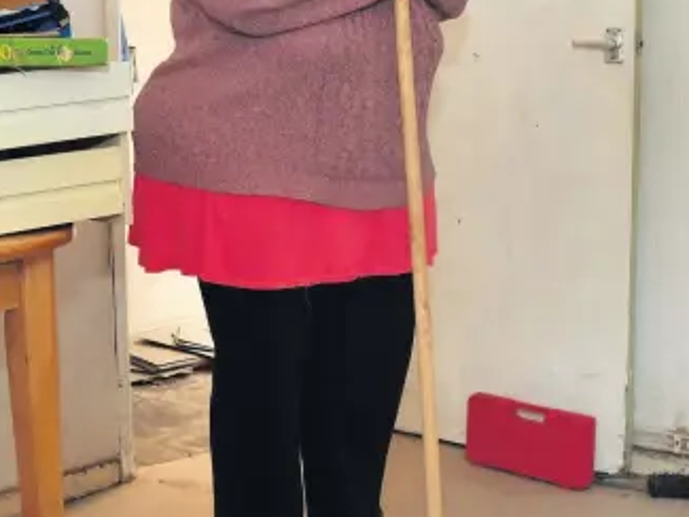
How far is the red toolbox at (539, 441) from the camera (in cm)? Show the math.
Edges: (465, 428), (595, 455)
True span ≈ 28.3 cm
Span in the image = √((595 - 465)² + (455 - 428)²) = 133 px
Focal length ≈ 1210 px
Distance from the camera = focal length × true span / span in the image = 1210 × 28.3 / 133 = 257.5 cm
